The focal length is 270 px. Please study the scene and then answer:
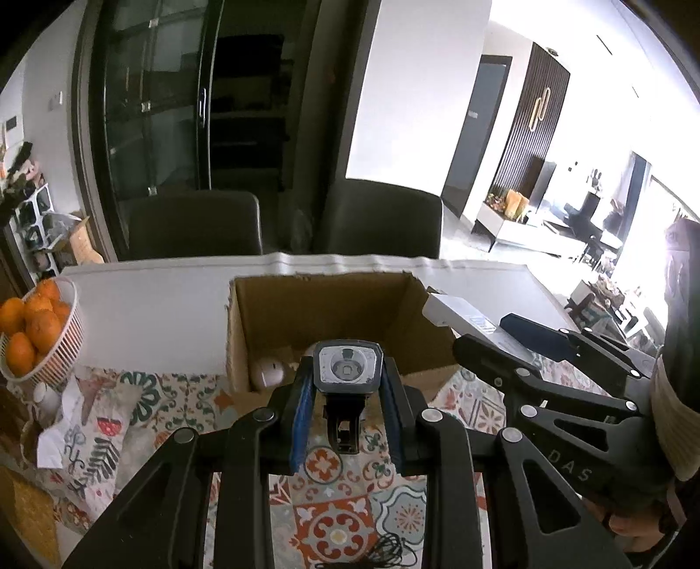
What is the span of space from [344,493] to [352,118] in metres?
1.36

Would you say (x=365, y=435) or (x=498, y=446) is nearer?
(x=498, y=446)

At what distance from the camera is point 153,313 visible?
0.41 m

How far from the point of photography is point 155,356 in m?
0.35

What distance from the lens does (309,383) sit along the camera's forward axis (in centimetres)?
10.2

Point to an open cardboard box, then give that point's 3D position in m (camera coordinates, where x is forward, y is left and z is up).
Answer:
[319,306], at (0.354, 0.037, -0.012)

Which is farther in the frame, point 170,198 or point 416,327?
point 170,198

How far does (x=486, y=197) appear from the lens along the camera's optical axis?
2.43m

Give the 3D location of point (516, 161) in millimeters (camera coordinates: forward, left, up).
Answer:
(2130, -1757, 1415)

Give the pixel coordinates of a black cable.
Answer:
(389, 551)

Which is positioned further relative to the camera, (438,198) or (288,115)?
(288,115)

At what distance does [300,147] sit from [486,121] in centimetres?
253.4

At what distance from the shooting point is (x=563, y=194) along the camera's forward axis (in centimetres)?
249.2

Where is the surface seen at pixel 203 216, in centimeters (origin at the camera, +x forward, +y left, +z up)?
(54.7, 33.7, 19.1)

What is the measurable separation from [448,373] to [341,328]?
0.605 ft

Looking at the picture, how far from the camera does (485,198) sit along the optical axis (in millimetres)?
2434

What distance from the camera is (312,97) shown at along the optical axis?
1.14 meters

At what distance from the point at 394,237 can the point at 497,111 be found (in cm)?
254.3

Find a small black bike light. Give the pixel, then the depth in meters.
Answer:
(347, 370), 0.106 meters

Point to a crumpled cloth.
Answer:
(88, 429)

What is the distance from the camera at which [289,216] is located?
1.66 metres
